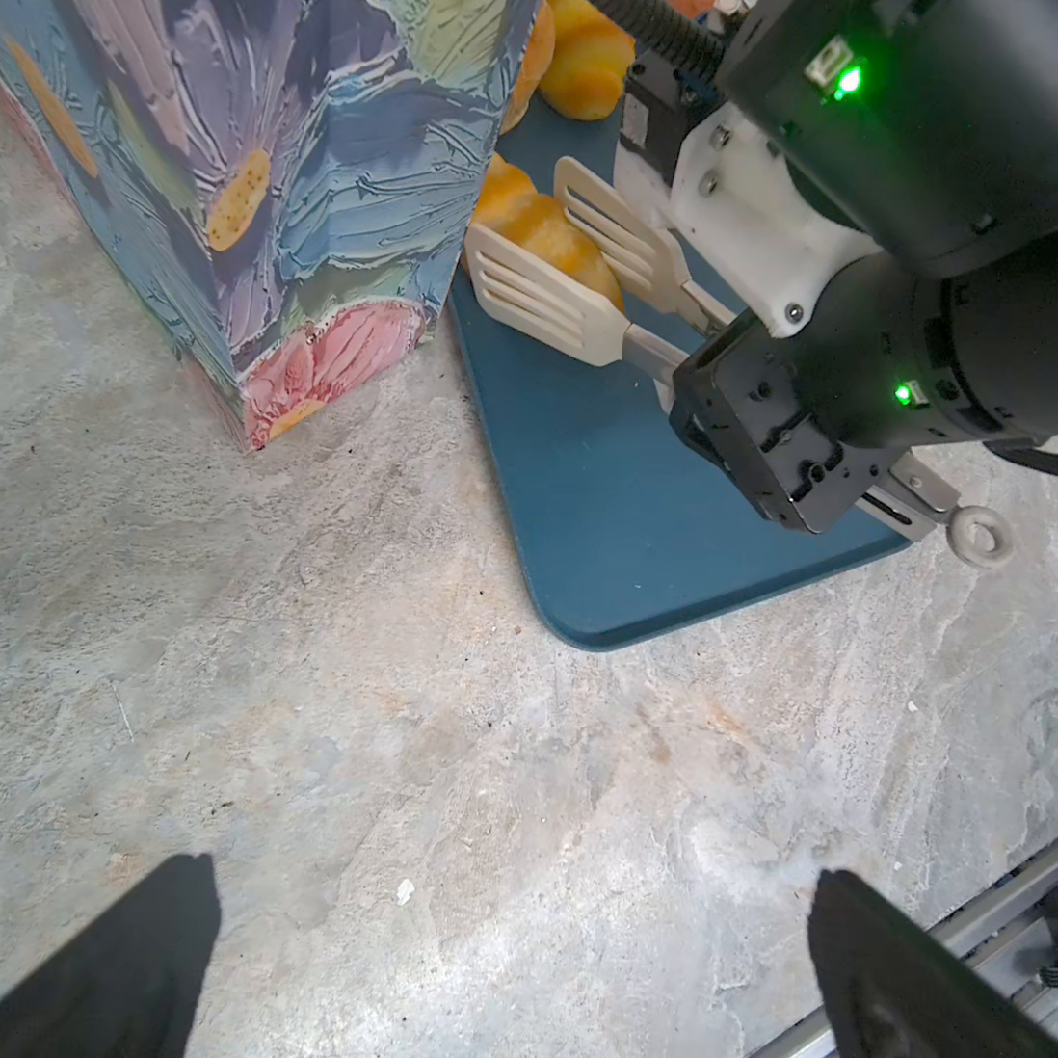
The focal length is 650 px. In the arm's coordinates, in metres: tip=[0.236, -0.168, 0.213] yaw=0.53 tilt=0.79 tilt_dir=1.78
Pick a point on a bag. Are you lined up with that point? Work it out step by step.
Bag: pixel (275, 101)
Spot straight below the gripper: (364, 772)
Gap right in the image ~ -0.046 m
Gap up in the image ~ 0.146 m
Image right, in the arm's axes = (cos(yaw), sin(yaw)) = (cos(0.53), sin(0.53)) = (0.863, 0.506)
Image up, in the arm's axes = (-sin(yaw), cos(yaw)) = (-0.506, 0.863)
Move = gap right * image right + gap up * image up = -0.046 * (0.863, 0.506) + 0.146 * (-0.506, 0.863) = (-0.114, 0.103) m
Target = tip + move = (0.236, -0.168) + (-0.114, 0.103) = (0.122, -0.065) m
Length of the move = sqrt((-0.114)**2 + 0.103**2) = 0.154 m
Lined up (within 0.02 m)? 0.154 >= 0.02, so no
